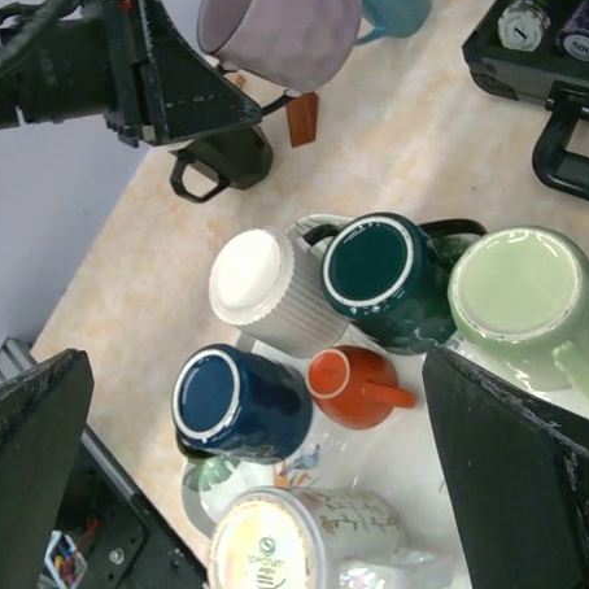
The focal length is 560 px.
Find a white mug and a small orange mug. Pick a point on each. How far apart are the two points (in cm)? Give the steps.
White mug: pixel (269, 302), depth: about 42.2 cm
Small orange mug: pixel (357, 395), depth: about 40.7 cm
Offset in the image plane: about 9.2 cm
Depth offset = 42.2 - 40.7 = 1.5 cm
Straight-line distance = sqrt(offset in the image plane^2 + depth offset^2) = sqrt(9.2^2 + 1.5^2) = 9.3 cm
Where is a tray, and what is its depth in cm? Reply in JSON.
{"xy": [379, 459], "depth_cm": 42.5}
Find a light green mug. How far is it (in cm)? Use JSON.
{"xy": [524, 296], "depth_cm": 32.2}
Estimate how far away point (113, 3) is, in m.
0.31
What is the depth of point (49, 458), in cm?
11.9
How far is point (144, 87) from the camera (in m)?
0.34
